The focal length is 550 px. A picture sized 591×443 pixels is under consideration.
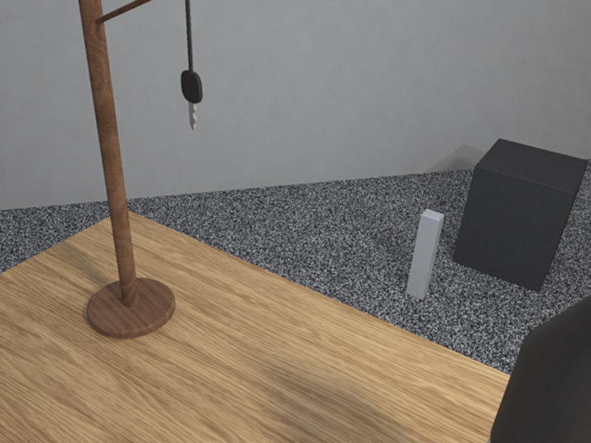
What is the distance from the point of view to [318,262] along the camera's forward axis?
2.283 m

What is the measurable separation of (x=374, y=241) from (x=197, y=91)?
2.066m

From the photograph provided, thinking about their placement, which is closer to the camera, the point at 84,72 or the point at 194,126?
the point at 194,126

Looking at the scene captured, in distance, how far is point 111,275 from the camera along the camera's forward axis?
29.35 inches

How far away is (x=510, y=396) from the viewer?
13.19 inches

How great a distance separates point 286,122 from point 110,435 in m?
2.247

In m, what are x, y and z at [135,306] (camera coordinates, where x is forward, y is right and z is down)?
(0.673, -0.195, 0.103)

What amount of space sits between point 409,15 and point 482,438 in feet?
7.709

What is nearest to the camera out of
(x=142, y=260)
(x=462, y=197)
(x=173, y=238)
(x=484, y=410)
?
(x=484, y=410)

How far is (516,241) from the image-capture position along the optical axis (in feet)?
7.012

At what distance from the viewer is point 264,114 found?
2618mm

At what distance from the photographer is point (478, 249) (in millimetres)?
2240

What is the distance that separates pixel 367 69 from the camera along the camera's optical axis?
2.639 m

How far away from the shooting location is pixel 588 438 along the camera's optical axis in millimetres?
288

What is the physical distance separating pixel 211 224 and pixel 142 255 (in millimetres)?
1712

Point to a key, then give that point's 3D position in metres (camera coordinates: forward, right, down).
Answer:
[191, 94], at (0.432, -0.081, -0.100)

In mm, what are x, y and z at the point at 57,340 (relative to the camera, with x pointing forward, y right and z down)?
(637, -274, 138)

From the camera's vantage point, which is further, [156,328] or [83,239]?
[83,239]
